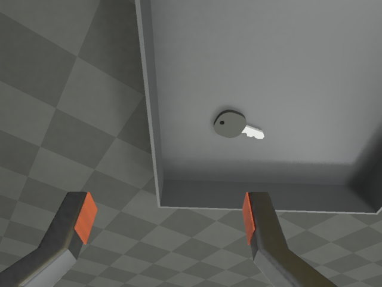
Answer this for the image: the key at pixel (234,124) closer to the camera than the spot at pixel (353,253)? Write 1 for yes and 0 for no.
1
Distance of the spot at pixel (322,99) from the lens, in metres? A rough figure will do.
0.19 metres
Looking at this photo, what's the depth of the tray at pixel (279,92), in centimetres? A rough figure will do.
18 centimetres
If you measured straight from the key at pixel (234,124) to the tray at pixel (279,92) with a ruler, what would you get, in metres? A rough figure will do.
0.04 metres
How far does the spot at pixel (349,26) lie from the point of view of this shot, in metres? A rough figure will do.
0.15 metres
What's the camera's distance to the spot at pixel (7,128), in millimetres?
215 millimetres
